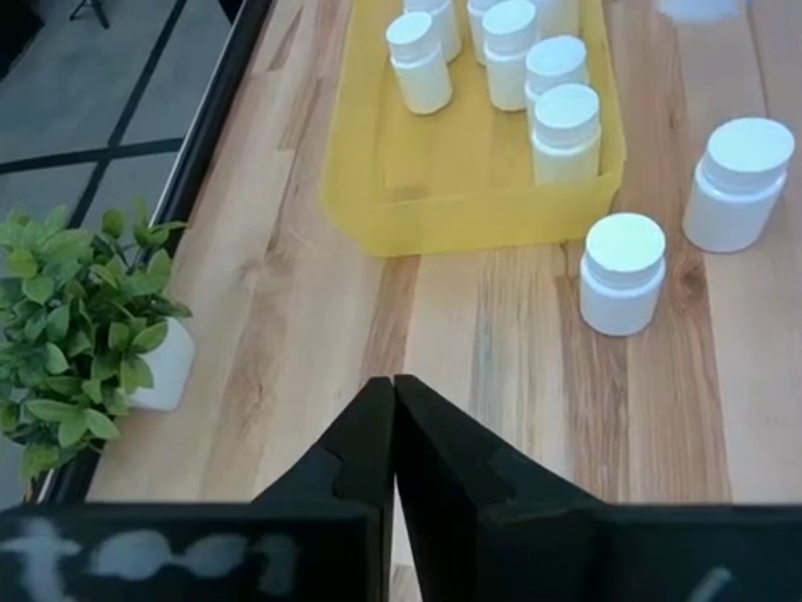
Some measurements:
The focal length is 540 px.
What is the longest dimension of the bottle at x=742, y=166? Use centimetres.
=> 7.5 cm
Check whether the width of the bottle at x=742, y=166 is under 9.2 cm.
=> Yes
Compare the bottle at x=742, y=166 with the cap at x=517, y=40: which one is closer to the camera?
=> The bottle
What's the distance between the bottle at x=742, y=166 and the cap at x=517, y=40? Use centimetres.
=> 17.1 cm
